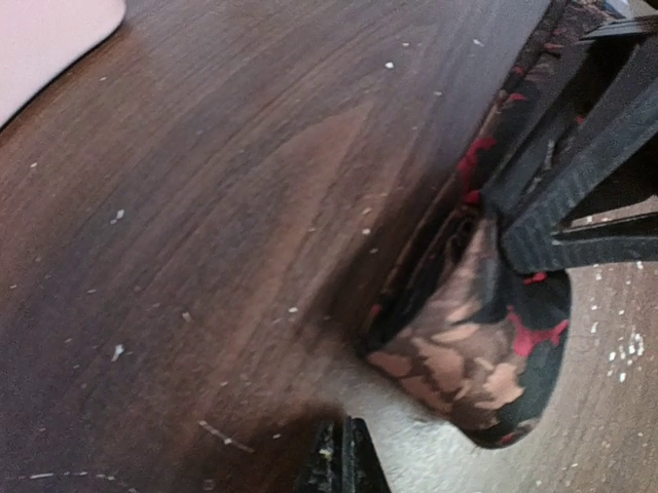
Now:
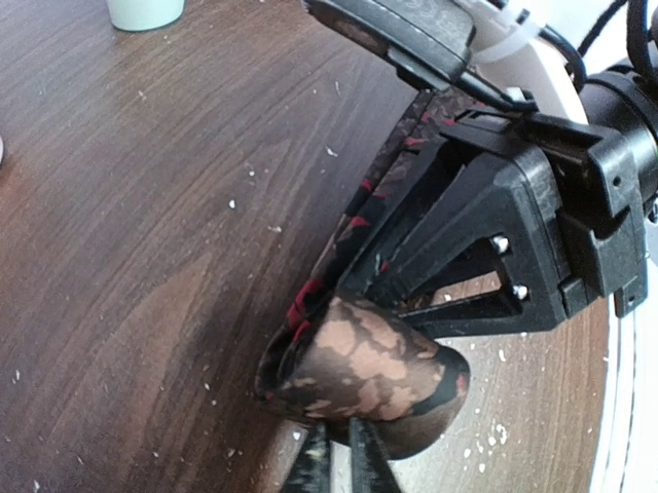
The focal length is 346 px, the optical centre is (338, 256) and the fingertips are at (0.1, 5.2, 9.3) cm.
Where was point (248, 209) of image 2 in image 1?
[406, 71]
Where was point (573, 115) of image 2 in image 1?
out of view
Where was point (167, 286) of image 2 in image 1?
[322, 125]
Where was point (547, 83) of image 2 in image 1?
out of view
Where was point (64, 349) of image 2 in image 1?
[187, 183]
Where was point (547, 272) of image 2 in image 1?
out of view
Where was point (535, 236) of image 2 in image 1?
out of view
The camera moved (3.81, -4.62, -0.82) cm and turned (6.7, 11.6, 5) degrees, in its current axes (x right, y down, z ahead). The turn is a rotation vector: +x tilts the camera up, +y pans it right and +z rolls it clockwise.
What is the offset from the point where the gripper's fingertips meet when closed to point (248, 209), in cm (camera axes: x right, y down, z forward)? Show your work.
Match in image 1: (406, 71)
Lens distortion: too large to triangulate
Depth ≈ 16.3 cm
Right of the camera ≈ -4.4 cm
Down from the camera ≈ -2.3 cm
Offset = (right, down, depth) − fingertips = (-4.4, -2.3, 16.3) − (0.1, 5.2, 9.3) = (-4.5, -7.5, 7.0) cm
Between the fingers? no
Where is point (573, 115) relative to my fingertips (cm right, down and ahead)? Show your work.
Match in image 1: out of view, so can't triangulate
Depth ≈ 8.5 cm
Right of the camera ≈ 7.3 cm
Down from the camera ≈ -4.4 cm
Offset = (right, down, depth) − fingertips = (7.3, -4.4, 8.5) − (0.1, 5.2, 9.3) = (7.2, -9.6, -0.8) cm
Between the fingers? no
